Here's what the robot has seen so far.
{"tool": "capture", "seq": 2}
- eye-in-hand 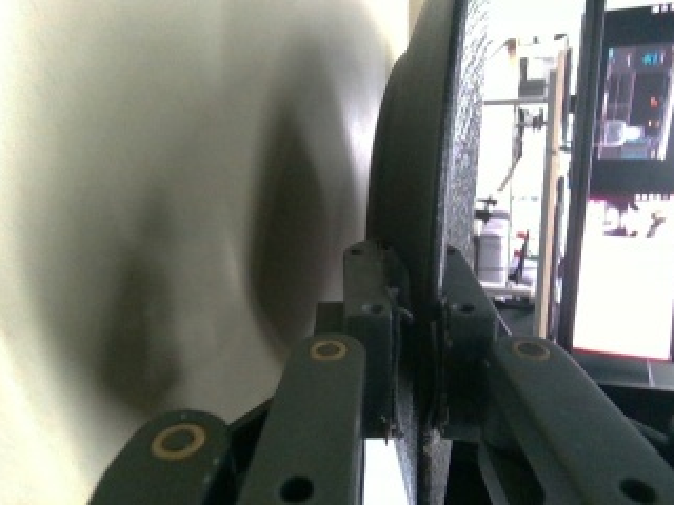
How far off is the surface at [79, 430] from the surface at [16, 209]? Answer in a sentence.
I get 0.053 m.

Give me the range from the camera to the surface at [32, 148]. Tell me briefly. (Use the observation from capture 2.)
Approximately 0.093 m.

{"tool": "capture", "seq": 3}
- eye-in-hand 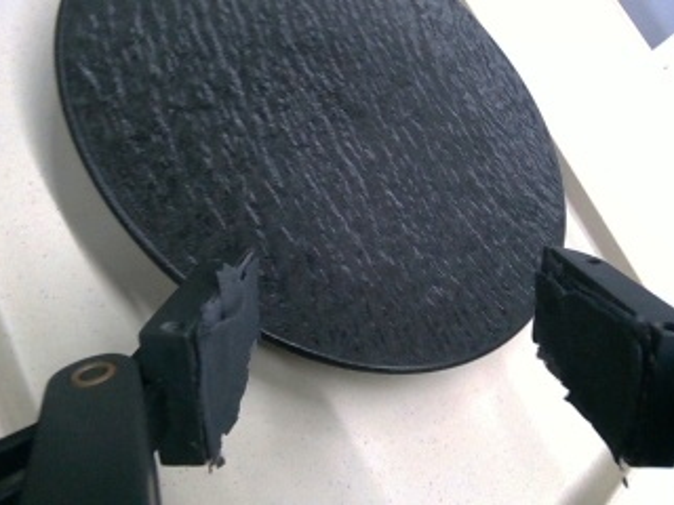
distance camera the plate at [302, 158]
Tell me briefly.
About 0.175 m.

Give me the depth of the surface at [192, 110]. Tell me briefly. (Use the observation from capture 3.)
Maybe 0.158 m.

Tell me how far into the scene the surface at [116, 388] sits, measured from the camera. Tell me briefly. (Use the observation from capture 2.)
Maybe 0.116 m.

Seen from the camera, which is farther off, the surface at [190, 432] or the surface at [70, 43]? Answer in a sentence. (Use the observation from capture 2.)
The surface at [70, 43], it's more distant.

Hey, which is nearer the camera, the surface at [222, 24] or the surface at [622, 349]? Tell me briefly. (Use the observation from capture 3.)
Going with the surface at [622, 349].

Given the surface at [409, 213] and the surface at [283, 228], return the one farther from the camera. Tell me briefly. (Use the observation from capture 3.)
The surface at [409, 213].

